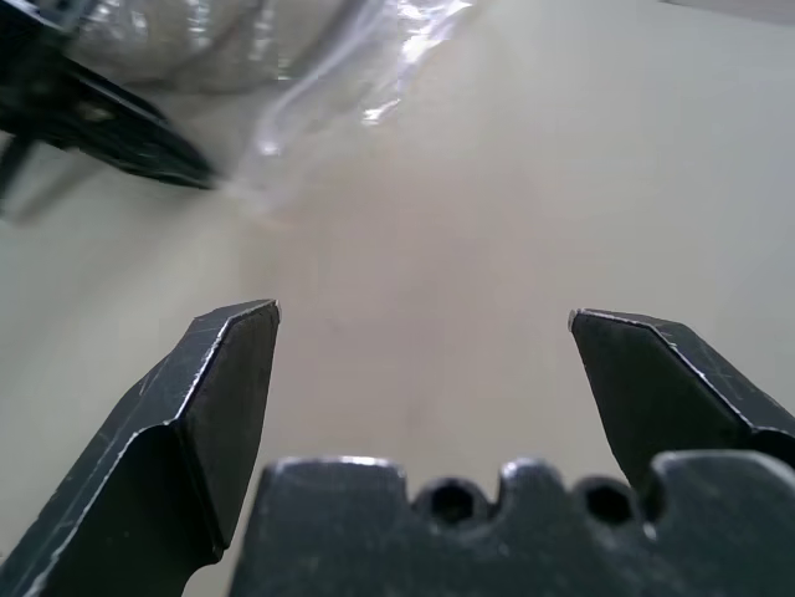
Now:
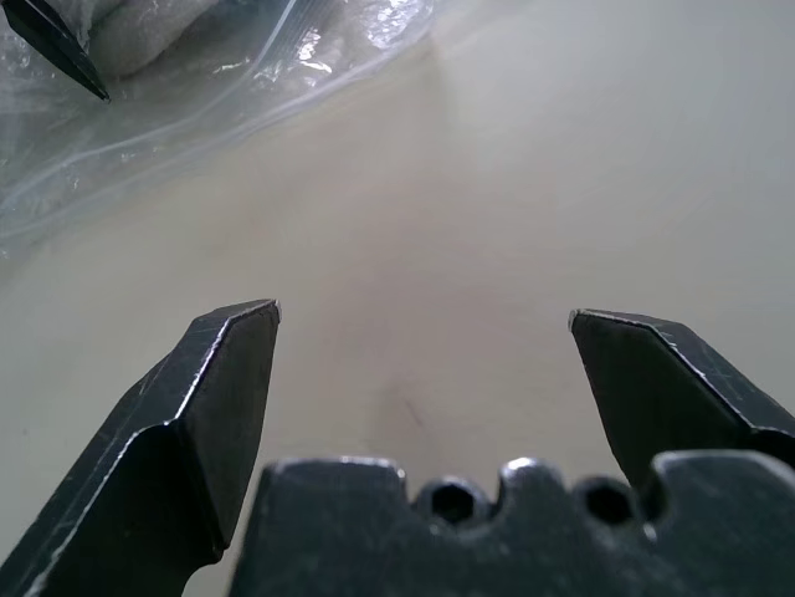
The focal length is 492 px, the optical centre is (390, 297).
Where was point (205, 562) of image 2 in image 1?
on the gripper
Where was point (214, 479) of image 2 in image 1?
on the gripper
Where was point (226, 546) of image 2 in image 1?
on the gripper
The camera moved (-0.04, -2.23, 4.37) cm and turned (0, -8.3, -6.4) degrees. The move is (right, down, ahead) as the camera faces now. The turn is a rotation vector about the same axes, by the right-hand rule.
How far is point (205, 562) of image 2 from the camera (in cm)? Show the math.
Same point in image 1: it moves with the camera, so can't triangulate
Estimated depth ≈ 6.8 cm
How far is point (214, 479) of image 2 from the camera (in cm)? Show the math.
Same point in image 1: it moves with the camera, so can't triangulate
Estimated depth ≈ 6.4 cm
